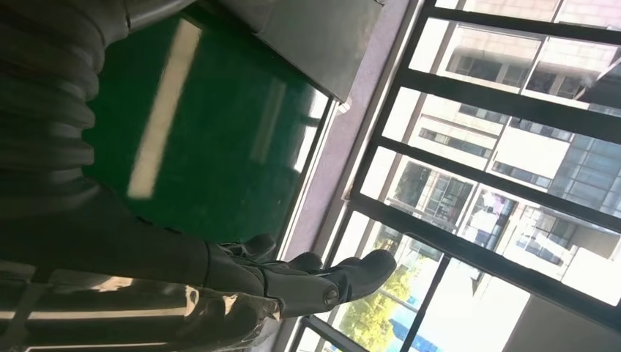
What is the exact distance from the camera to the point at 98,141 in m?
0.284

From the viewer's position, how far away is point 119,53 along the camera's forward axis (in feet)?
0.880

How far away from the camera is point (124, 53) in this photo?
0.273m

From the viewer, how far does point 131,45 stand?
0.275 m

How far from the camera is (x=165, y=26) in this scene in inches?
11.58
